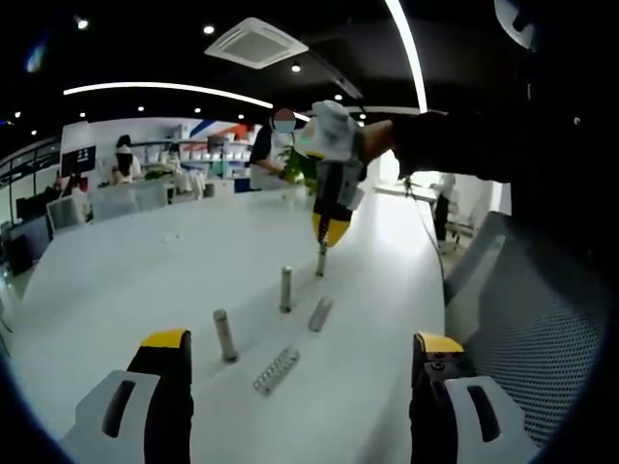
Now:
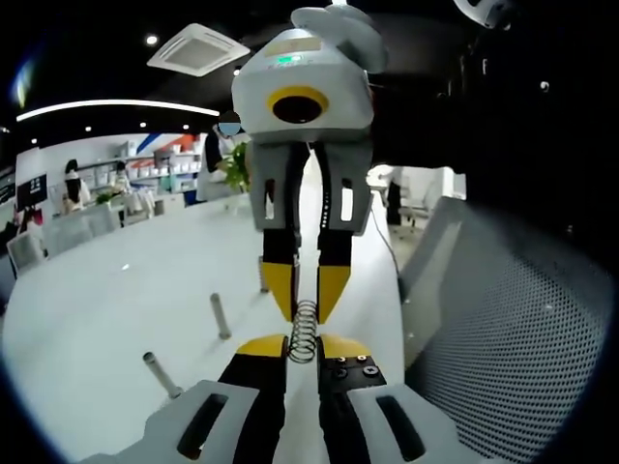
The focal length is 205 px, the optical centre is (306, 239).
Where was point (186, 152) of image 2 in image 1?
[240, 141]
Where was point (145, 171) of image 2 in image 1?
[197, 155]
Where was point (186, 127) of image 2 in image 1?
[241, 116]
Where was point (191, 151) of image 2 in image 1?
[245, 140]
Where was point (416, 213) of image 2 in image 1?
[461, 230]
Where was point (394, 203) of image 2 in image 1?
[441, 217]
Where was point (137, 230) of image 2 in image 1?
[190, 208]
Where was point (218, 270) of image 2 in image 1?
[277, 253]
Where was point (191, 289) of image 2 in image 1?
[251, 266]
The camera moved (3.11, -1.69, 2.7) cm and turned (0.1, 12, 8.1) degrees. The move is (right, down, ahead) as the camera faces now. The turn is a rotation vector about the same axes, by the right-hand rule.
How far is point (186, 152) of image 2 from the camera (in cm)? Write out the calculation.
Match in image 1: (240, 141)
Lens distortion: too large to triangulate
Depth ≈ 402.6 cm
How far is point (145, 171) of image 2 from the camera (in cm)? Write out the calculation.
Match in image 1: (197, 155)
Lens distortion: too large to triangulate
Depth ≈ 309.4 cm
